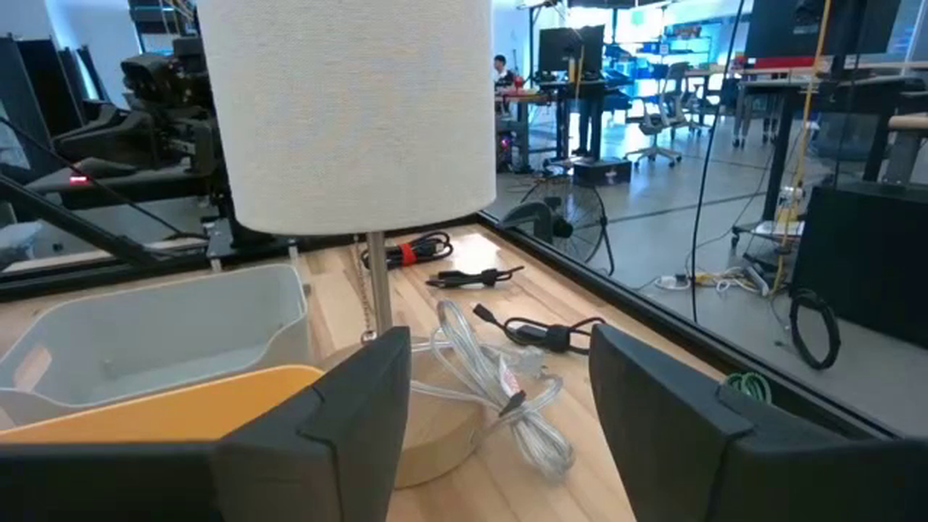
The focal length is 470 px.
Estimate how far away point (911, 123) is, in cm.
208.4
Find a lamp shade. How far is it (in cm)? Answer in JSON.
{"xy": [353, 86], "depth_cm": 21.0}
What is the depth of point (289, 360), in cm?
34.5
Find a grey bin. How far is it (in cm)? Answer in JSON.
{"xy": [118, 347], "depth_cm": 41.9}
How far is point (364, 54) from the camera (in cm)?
20.7
